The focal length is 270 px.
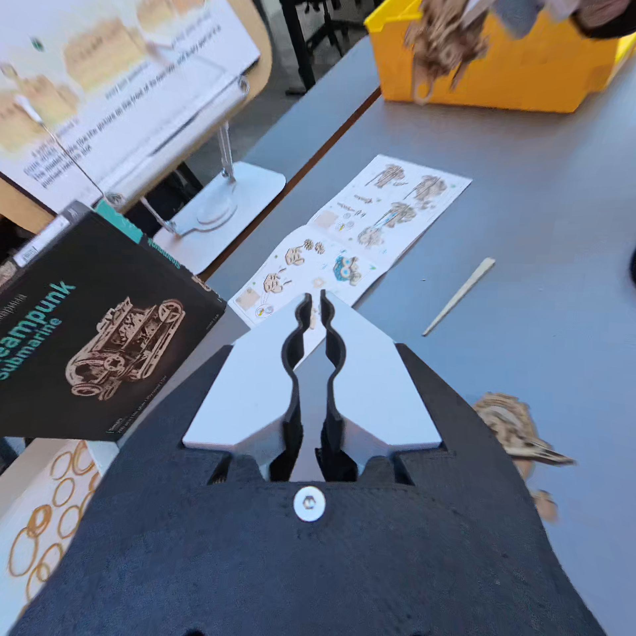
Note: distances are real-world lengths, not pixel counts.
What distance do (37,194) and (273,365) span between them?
0.320 metres

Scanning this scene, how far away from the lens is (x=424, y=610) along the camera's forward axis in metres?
0.039

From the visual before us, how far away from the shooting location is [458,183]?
1.052 ft

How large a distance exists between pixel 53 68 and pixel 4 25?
3.2cm

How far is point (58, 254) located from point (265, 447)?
231 mm

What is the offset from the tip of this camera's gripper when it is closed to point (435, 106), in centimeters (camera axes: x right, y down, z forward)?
(17.7, -30.4, 24.8)

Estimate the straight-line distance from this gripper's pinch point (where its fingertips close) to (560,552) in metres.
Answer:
0.220

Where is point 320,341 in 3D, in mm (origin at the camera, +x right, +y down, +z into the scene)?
(3, 24, 280)

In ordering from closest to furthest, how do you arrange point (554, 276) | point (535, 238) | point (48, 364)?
point (48, 364) → point (554, 276) → point (535, 238)

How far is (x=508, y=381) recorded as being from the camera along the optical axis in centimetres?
21.4

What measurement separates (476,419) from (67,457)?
0.437 metres

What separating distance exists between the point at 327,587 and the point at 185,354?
0.327 m

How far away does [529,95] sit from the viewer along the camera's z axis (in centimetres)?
32.1

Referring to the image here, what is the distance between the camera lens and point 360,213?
0.348 m

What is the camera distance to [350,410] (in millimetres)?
72

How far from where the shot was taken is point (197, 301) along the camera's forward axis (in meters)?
0.304

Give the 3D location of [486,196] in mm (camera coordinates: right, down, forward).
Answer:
(189, -136, 300)

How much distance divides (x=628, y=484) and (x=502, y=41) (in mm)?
431

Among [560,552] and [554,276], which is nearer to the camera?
[560,552]

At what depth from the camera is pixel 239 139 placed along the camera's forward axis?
7.262 feet

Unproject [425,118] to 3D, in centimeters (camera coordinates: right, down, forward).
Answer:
(16.0, -29.7, 39.6)

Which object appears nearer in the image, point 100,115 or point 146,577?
point 146,577

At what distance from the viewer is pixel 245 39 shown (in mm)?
301

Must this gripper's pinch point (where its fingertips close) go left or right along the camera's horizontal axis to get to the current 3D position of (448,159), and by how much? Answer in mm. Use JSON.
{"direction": "right", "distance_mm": 168}

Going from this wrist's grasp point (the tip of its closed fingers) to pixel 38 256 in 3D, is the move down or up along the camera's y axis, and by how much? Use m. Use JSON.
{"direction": "up", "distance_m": 0.029}

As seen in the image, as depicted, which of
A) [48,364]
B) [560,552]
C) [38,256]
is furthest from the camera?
[48,364]

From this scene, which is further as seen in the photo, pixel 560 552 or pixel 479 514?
pixel 560 552
